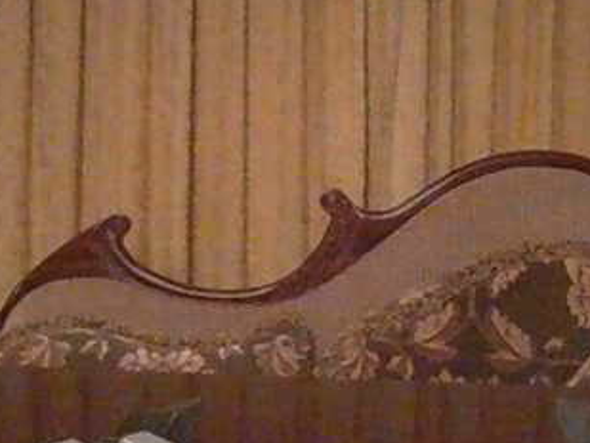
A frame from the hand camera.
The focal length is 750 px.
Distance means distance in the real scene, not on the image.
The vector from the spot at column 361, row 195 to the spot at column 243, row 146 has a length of 0.41 m.
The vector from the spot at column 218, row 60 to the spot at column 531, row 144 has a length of 1.03 m.
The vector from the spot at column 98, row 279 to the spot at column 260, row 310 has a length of 0.43 m.
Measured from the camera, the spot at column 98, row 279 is 1.93 m away.
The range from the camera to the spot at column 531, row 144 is 2.33 m.
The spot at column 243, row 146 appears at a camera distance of 2.42 m.
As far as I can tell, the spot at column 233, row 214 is 2.44 m from the camera.
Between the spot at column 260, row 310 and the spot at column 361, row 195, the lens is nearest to the spot at column 260, row 310.
